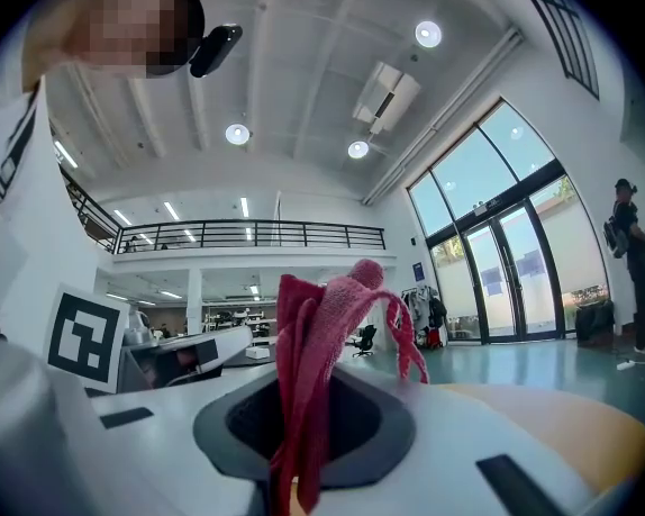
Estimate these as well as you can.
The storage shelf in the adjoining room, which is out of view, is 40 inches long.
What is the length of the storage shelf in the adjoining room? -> The storage shelf is 40 inches long.
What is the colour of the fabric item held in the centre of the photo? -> The fabric item is pinkish red.
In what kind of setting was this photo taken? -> A large, high-ceilinged indoor workspace.
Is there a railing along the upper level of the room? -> Yes, a railing runs along the upper level.
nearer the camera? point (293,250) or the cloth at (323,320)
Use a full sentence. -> Depth-wise, of point (293,250) and the cloth at (323,320), the nearer is the cloth at (323,320).
